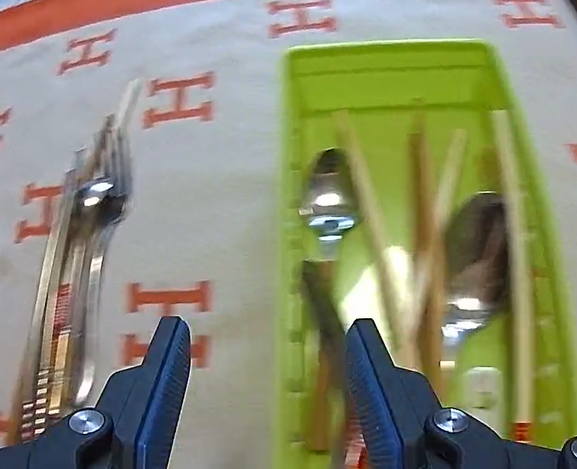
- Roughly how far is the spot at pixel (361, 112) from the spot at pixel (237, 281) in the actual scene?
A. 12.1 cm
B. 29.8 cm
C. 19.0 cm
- A. 12.1 cm
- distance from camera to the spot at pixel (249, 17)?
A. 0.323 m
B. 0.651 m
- A. 0.323 m
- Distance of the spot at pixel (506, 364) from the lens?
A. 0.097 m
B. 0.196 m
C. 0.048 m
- B. 0.196 m
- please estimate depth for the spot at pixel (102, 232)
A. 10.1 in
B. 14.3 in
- A. 10.1 in
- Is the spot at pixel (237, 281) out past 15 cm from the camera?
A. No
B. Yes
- B. Yes
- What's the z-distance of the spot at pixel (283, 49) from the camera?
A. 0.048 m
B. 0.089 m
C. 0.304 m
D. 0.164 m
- C. 0.304 m
